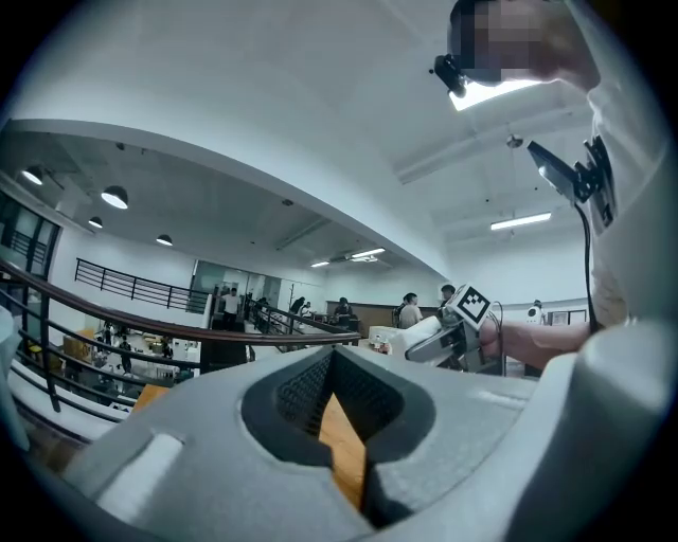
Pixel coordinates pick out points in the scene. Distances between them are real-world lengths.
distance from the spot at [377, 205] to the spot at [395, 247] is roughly 66.2 centimeters
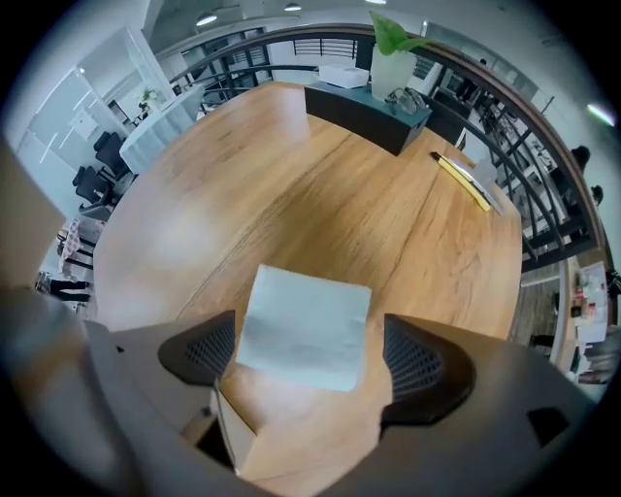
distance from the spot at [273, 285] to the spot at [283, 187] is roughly 15.7 centimeters
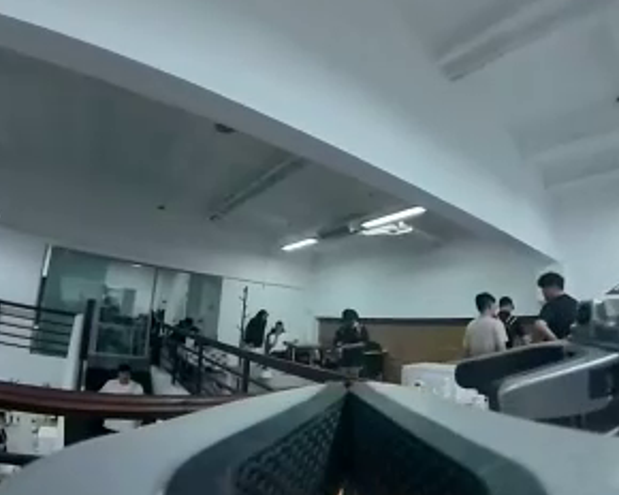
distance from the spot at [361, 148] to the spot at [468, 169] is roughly 122.7 centimeters
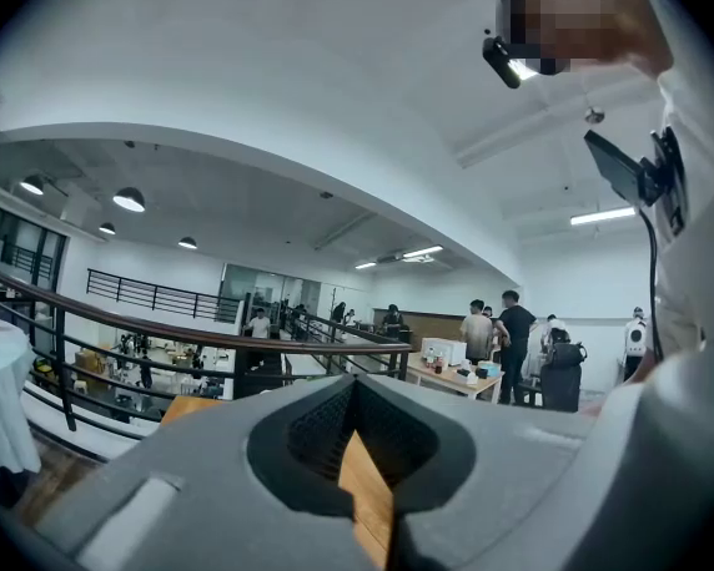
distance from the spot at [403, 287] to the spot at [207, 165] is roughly 568.1 centimeters
